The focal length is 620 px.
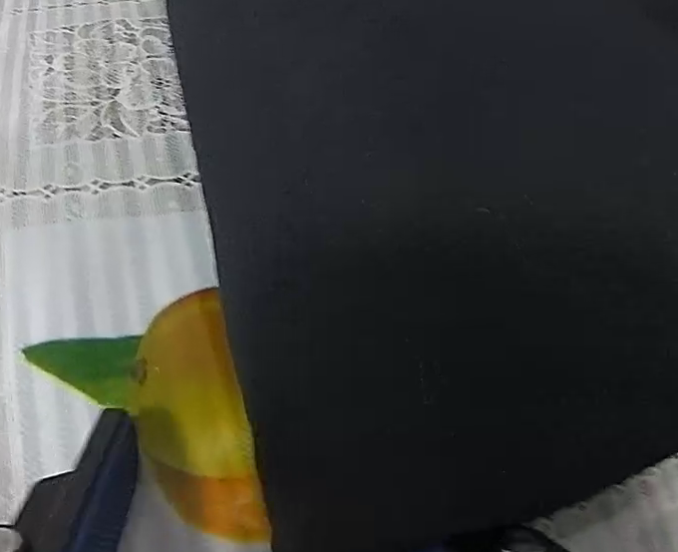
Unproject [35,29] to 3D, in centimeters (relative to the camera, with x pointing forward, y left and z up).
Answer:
(22.4, 12.7, 10.6)

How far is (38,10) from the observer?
0.234 meters

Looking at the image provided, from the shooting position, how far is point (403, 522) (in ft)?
0.288

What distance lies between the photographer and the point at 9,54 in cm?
21.1

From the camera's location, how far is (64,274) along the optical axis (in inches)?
6.08

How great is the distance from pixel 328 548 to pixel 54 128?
0.545 feet

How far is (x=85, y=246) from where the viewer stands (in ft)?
0.529

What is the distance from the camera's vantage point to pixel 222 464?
13.1 centimetres

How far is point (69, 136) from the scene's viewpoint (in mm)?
187

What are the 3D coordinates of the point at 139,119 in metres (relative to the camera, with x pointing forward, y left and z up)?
(0.198, 0.068, 0.054)

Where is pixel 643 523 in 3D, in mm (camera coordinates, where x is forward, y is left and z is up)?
(145, -86, -67)

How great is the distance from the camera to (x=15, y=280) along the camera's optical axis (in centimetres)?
15.0

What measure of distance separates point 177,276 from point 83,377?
0.126 ft

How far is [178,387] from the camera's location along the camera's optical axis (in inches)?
5.52
